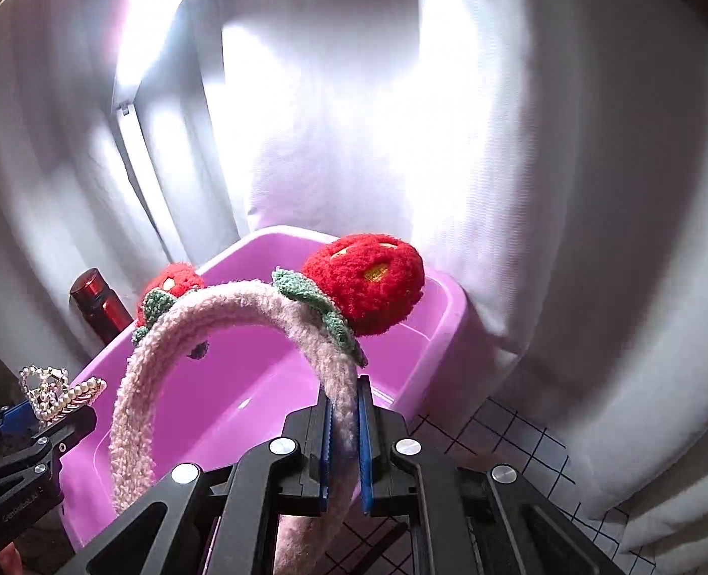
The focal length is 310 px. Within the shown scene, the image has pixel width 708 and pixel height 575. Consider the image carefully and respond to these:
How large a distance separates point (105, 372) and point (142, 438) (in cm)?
17.2

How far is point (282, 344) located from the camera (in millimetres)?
420

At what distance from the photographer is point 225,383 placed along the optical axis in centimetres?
35.2

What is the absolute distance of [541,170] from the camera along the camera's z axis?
14.1 centimetres

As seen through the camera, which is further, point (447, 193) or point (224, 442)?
point (224, 442)

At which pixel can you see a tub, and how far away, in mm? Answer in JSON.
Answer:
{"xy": [274, 383], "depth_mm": 400}

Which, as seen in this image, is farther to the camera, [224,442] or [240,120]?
[224,442]

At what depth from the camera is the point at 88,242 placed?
40.0cm

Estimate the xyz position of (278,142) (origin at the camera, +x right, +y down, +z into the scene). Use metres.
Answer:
(-0.074, -0.148, 0.281)

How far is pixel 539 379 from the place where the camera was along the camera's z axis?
0.30m

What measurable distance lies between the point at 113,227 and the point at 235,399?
355mm

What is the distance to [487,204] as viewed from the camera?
175 millimetres

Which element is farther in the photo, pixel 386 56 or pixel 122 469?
pixel 386 56

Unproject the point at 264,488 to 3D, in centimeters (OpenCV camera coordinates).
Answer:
(-2.0, 4.4, 5.6)

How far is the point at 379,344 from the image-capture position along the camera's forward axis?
1.117 feet

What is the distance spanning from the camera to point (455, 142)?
0.562 ft

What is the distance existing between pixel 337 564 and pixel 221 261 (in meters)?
0.35

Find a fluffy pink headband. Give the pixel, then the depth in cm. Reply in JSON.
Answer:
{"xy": [140, 404], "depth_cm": 11.2}

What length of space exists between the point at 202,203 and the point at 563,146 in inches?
20.31
